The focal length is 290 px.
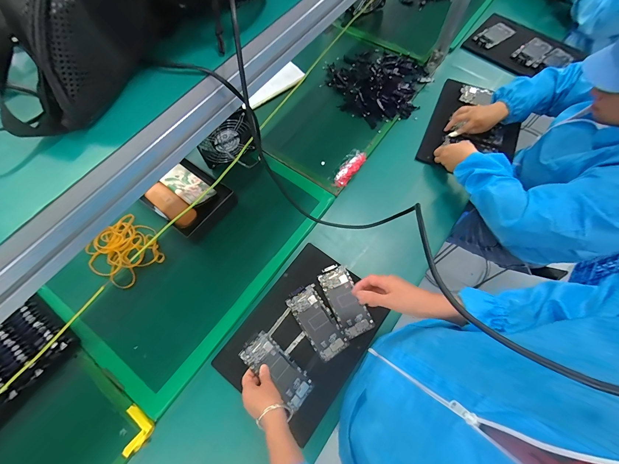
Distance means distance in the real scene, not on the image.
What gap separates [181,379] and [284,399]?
237 millimetres

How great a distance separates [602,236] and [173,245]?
35.82 inches

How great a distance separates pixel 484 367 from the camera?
0.954 feet

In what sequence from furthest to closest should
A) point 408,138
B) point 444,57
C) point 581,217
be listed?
1. point 444,57
2. point 408,138
3. point 581,217

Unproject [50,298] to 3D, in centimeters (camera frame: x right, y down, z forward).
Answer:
(-58.8, 15.0, 64.9)

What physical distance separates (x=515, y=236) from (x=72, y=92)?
2.493 ft

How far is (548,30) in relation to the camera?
963 millimetres

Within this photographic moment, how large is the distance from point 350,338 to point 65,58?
612 mm

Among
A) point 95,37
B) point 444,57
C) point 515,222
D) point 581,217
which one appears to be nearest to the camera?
point 95,37

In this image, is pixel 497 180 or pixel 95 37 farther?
pixel 497 180

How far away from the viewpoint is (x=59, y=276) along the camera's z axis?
678mm

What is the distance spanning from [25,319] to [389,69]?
1.135 metres

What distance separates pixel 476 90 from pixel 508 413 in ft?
2.973

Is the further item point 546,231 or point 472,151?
point 472,151

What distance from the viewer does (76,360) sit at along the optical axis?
604 mm

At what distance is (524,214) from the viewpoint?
1.915ft

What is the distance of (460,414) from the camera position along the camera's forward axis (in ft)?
0.873

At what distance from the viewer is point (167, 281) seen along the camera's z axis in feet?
2.259

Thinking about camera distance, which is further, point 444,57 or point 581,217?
point 444,57

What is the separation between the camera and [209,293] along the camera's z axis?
72.4 cm

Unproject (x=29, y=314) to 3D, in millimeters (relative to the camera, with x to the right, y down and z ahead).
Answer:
(-604, 178, 616)

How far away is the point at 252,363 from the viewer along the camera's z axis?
57.4 cm

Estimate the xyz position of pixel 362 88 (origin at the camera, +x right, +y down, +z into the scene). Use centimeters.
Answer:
(16.3, -43.8, 87.5)
